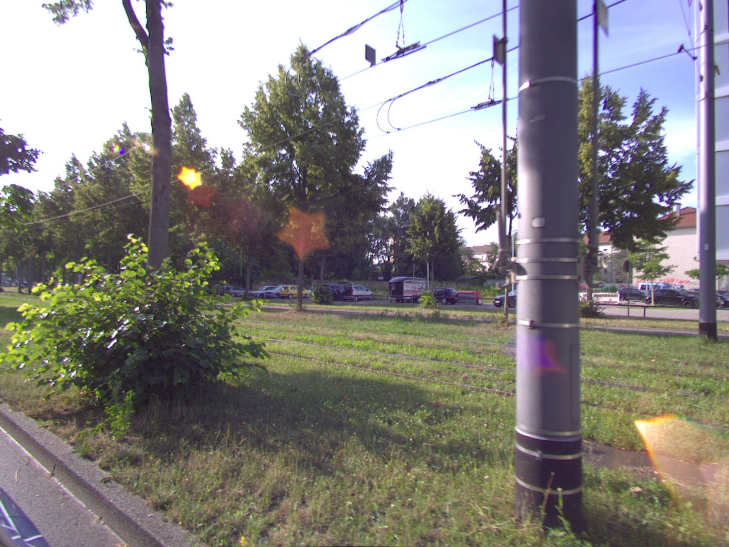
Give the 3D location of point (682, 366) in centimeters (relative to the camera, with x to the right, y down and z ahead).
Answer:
(543, 155, 786)

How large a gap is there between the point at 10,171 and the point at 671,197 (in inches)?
1028

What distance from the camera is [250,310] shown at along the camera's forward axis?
545 cm

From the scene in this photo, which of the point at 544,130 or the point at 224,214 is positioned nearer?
the point at 544,130

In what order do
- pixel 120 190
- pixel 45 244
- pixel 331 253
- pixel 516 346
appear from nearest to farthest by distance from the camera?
pixel 516 346 < pixel 120 190 < pixel 331 253 < pixel 45 244

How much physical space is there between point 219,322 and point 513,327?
10.5m

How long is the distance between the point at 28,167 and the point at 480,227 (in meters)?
12.8

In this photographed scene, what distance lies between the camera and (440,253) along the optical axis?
1111 inches

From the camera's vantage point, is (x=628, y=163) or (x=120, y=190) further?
(x=120, y=190)

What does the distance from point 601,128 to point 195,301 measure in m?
4.55

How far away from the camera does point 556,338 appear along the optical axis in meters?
11.8

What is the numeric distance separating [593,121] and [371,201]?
17.6 meters

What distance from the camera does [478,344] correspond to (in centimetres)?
1088

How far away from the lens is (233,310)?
5436mm

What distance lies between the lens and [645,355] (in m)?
9.31

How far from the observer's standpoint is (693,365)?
818 centimetres

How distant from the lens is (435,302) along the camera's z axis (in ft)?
92.1

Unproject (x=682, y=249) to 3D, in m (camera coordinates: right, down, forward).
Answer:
(54.85, -4.02, 79.35)

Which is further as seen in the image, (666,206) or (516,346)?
(666,206)

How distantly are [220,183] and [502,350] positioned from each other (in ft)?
78.5

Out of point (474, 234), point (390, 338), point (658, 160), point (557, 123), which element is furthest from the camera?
point (658, 160)

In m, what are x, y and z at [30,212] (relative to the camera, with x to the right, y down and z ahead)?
(-9.08, -1.62, 12.18)

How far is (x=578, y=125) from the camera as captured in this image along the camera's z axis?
2.39 meters
